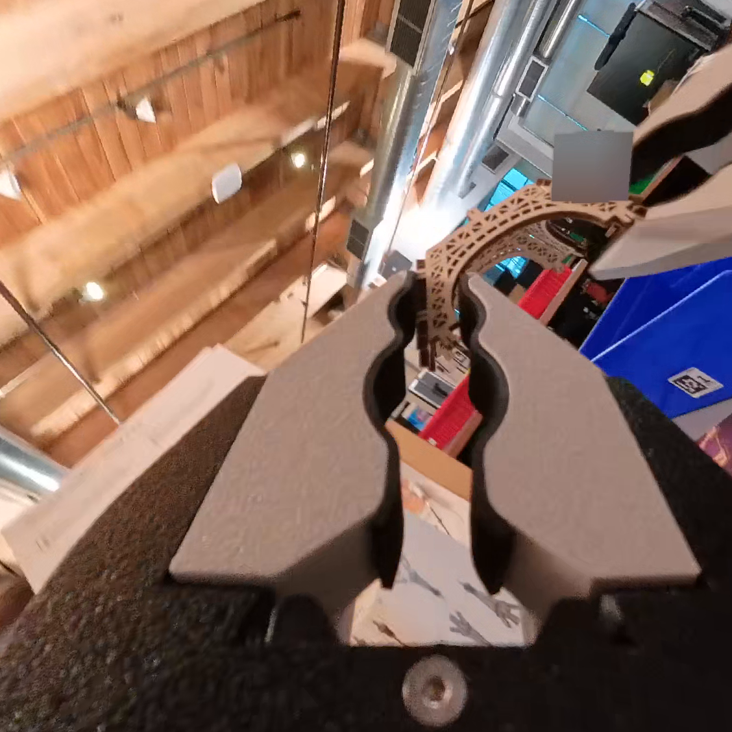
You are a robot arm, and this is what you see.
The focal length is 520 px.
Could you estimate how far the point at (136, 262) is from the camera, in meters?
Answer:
4.368 m
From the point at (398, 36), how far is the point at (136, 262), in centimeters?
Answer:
266.6 cm
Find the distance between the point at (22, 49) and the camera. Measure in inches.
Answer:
93.8 in
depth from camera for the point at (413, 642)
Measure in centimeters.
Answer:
38.5 cm
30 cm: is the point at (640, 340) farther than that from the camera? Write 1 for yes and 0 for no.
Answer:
1
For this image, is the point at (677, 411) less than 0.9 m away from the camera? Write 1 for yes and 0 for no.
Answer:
1
